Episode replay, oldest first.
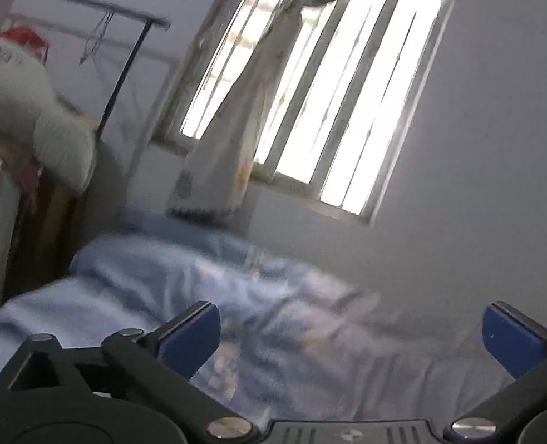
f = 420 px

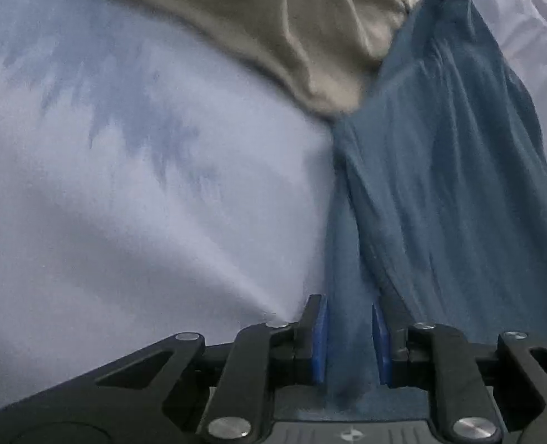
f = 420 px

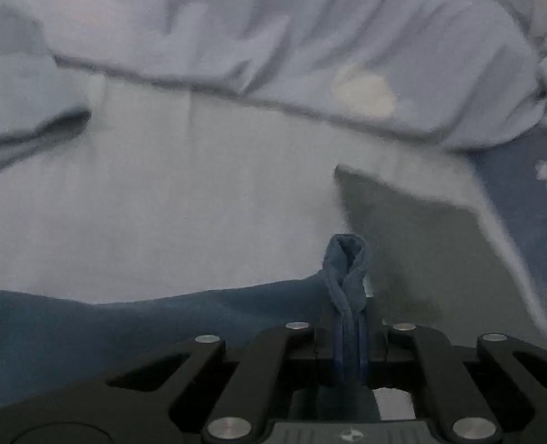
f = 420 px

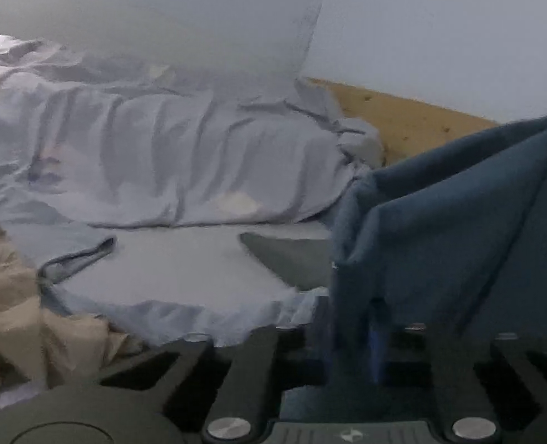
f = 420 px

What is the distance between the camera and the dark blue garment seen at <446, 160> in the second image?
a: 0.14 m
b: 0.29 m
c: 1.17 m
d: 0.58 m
b
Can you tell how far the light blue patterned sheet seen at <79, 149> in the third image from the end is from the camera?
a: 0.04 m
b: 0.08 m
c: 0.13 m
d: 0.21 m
c
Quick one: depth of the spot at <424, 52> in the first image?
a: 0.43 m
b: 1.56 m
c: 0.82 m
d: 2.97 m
b
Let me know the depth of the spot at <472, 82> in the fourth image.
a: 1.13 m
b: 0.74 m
a
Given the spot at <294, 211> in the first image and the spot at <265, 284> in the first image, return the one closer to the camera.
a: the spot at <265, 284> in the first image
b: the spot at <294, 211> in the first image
a
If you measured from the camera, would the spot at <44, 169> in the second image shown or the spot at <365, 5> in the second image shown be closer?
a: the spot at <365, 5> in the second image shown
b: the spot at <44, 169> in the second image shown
b
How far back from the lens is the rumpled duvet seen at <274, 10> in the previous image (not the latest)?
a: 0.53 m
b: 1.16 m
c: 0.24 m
a
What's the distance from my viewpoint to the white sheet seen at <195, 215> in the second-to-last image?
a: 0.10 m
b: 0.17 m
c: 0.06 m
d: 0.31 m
d
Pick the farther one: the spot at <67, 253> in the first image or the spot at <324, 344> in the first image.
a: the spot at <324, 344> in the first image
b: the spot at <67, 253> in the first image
b
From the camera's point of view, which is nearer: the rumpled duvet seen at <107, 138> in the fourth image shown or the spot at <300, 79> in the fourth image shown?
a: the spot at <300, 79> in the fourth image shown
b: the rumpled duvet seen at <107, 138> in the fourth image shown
b
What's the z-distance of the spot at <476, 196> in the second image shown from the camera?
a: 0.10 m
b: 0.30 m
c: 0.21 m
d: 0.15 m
b
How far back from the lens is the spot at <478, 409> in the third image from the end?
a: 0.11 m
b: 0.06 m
b
